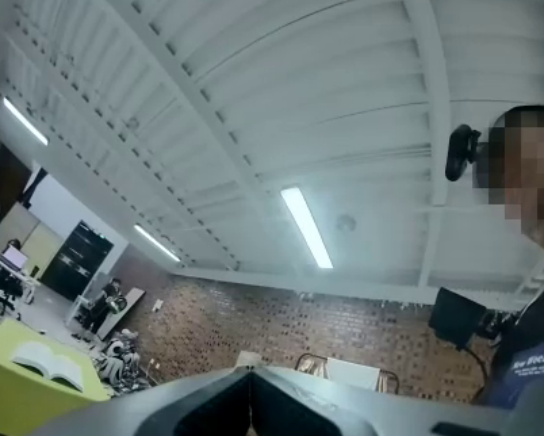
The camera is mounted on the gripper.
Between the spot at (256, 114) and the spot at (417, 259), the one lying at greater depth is the spot at (417, 259).
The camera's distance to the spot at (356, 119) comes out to 1.59 m.
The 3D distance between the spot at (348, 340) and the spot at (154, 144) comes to 3.49 m.
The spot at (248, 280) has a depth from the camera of 3.65 m.
